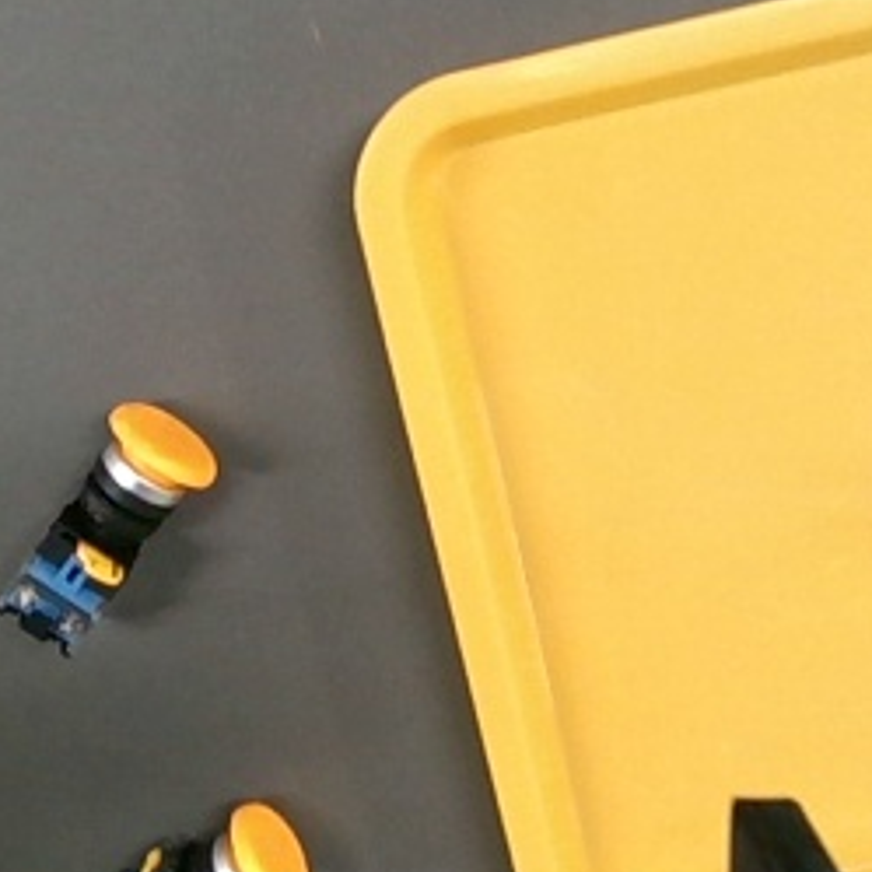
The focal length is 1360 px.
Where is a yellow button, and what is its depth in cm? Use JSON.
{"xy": [162, 450], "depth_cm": 42.5}
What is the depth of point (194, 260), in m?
0.44
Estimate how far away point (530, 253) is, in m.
0.44
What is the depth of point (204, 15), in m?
0.42
